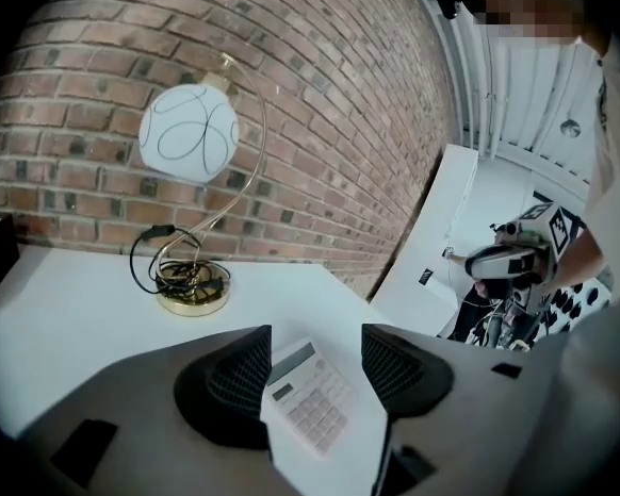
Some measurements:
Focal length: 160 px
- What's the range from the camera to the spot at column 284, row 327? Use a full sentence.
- The image puts the spot at column 284, row 327 at a depth of 31.5 centimeters.
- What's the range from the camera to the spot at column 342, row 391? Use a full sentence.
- The image puts the spot at column 342, row 391 at a depth of 20.4 centimeters.
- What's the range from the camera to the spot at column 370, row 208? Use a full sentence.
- The image puts the spot at column 370, row 208 at a depth of 75.3 centimeters.
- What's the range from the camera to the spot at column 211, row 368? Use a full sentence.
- The image puts the spot at column 211, row 368 at a depth of 4.6 centimeters.
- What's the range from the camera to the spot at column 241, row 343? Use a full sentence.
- The image puts the spot at column 241, row 343 at a depth of 7.0 centimeters.
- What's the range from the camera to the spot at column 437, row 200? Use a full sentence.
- The image puts the spot at column 437, row 200 at a depth of 98.8 centimeters.
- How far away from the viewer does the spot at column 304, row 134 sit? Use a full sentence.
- The depth of the spot at column 304, row 134 is 39.6 centimeters.
